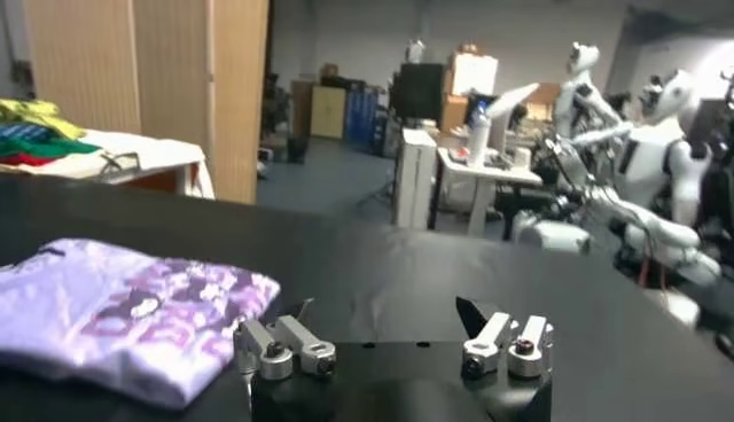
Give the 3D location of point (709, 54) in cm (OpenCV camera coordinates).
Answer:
(503.3, -242.0, 555.0)

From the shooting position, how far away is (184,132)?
228.8 cm

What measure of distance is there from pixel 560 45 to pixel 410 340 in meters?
7.355

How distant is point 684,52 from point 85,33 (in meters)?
7.537

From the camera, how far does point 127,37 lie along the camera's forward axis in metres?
2.160

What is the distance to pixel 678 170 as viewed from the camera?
60.38 inches

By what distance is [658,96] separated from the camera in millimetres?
1646

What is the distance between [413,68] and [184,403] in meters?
2.237

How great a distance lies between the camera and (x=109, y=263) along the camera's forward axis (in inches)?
16.81

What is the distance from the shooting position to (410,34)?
6691 mm

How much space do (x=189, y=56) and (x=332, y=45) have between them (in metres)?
5.375

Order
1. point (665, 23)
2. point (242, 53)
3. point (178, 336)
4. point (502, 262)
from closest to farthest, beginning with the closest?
point (178, 336), point (502, 262), point (242, 53), point (665, 23)

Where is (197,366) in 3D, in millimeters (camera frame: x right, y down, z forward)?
(-141, 122, 308)

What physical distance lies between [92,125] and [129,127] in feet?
0.625

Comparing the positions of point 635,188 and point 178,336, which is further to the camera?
point 635,188

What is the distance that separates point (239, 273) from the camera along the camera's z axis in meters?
0.445

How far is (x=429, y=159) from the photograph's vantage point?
1380mm

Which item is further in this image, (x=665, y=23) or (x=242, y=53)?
(x=665, y=23)

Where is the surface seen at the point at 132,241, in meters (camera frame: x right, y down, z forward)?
(-0.353, 0.035, 0.557)

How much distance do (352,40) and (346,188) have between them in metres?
3.871

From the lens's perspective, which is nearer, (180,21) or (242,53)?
(180,21)

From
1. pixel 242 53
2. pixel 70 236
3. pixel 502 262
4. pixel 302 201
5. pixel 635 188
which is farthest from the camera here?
pixel 302 201

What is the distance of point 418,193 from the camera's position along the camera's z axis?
1415 millimetres
